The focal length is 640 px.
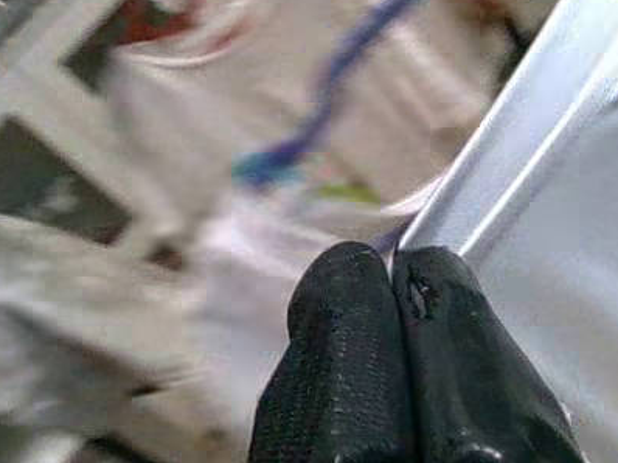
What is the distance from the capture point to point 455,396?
0.061m

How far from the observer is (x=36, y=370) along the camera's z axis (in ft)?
1.698

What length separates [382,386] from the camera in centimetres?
6.4

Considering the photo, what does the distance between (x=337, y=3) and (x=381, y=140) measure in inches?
6.17

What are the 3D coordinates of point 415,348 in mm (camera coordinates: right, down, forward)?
(12, 13, 70)

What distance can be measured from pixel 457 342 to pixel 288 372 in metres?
0.019

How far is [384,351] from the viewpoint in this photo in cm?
6.8

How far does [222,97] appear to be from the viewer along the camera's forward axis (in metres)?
0.690

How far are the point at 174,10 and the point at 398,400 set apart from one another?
67.9 cm

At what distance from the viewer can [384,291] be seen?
0.079 m

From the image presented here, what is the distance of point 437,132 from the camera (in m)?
0.704

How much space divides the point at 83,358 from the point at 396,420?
0.523 meters

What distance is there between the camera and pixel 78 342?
52.0 centimetres

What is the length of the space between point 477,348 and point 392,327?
10 mm

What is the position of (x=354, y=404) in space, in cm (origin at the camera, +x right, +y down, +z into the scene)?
(0.4, 1.7, 6.1)

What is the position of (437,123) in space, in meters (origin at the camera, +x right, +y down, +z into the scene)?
(0.141, -0.119, 0.687)

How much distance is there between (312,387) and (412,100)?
2.110 ft

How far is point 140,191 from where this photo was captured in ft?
2.530
